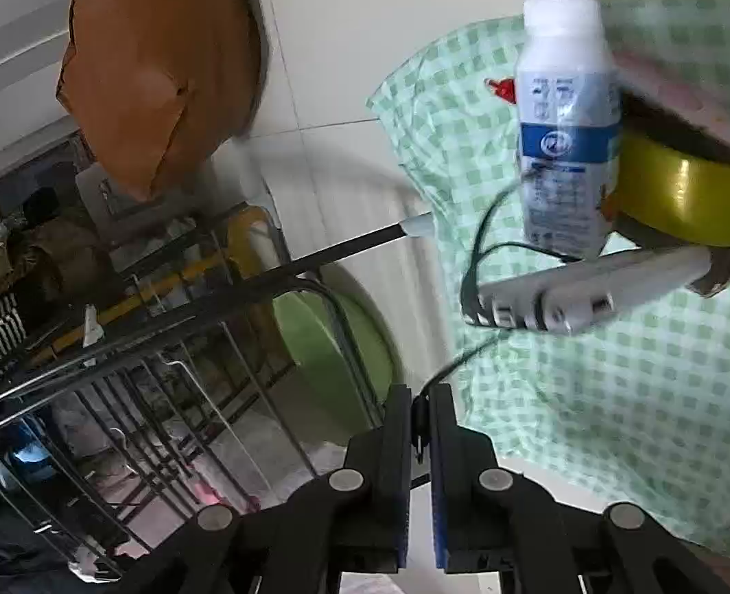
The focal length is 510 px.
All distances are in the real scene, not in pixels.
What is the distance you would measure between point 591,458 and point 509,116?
200mm

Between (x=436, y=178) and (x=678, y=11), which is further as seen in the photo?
(x=436, y=178)

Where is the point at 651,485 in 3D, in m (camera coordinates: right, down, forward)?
(0.158, 0.107, 0.231)

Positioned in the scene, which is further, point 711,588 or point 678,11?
point 678,11

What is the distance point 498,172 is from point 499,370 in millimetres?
146

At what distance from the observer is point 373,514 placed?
70 mm

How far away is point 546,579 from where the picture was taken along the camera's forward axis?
0.05m

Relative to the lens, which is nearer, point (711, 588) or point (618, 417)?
point (711, 588)

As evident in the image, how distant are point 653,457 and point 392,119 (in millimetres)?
252

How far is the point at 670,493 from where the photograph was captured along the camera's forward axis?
0.726 ft

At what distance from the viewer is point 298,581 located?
53 millimetres

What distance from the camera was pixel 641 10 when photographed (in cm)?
15.1

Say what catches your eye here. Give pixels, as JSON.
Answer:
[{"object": "green basin", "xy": [322, 353]}, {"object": "white power bank", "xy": [590, 292]}, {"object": "blue label", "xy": [566, 136]}, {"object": "black wire rack", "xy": [165, 367]}, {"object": "brown cushion", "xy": [158, 65]}, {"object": "yellow tape roll", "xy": [686, 189]}]

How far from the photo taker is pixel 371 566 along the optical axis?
65 mm

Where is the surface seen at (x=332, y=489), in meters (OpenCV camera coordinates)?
(-0.005, 0.029, 0.071)

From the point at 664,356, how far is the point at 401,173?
0.21 metres

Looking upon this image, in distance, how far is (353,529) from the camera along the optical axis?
0.221ft

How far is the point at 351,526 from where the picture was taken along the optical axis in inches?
2.68
